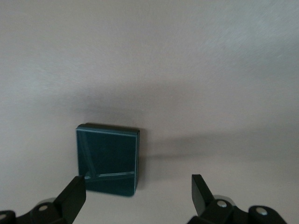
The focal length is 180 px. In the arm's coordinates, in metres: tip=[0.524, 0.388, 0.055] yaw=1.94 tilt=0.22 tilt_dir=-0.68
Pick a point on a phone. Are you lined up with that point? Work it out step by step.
Phone: at (108, 160)
Spot straight below the gripper: (149, 153)
Gap right in the picture ≈ -0.044 m
Gap up in the picture ≈ -0.002 m
Picture right, in the arm's axes = (cos(yaw), sin(yaw)) = (cos(1.94), sin(1.94)) = (-0.361, 0.933)
Picture up, in the arm's axes = (-sin(yaw), cos(yaw)) = (-0.933, -0.361)
Move = gap right × picture right + gap up × picture up = -0.044 × (-0.361, 0.933) + (-0.002) × (-0.933, -0.361) = (0.018, -0.040) m
New position = tip + move = (0.524, 0.388) + (0.018, -0.040) = (0.542, 0.348) m
Length of the move = √(0.018² + (-0.040)²) = 0.044 m
Lined up (within 0.02 m)? 0.044 ≥ 0.02, so no
